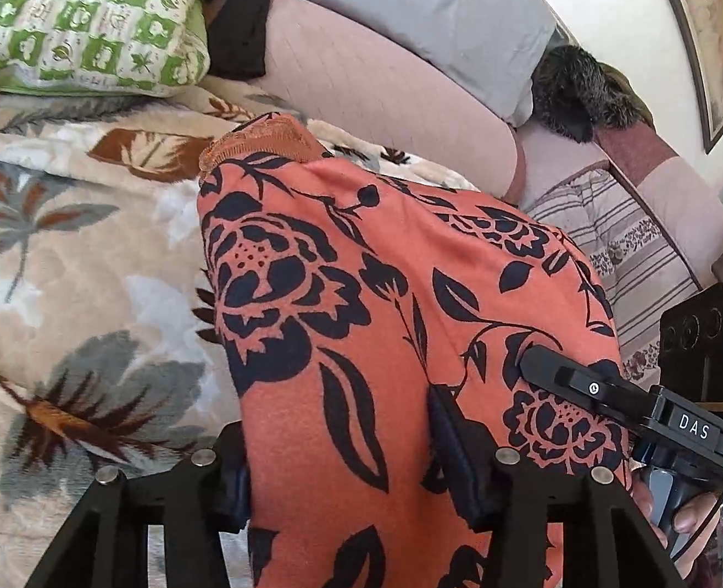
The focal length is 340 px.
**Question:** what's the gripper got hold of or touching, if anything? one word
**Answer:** Cloth

**Question:** Okay, the spot at (589, 203) versus the orange floral garment at (381, 312): which one's closer to the camera?
**Answer:** the orange floral garment at (381, 312)

**Question:** Give me the range from the camera to the spot at (522, 346).
**Answer:** roughly 0.149 m

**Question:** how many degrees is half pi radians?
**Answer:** 90 degrees

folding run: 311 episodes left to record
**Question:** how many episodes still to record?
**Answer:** 311 episodes

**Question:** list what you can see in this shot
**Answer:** An orange cloth with dark flowers, a leaf-patterned blanket, a green and white cushion, a pink sofa, a grey cushion or cover, a striped cushion, something dark and furry, part of a frame on the wall, black gripper parts and a hand.

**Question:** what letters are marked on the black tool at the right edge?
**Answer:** It's marked DAS in white letters.

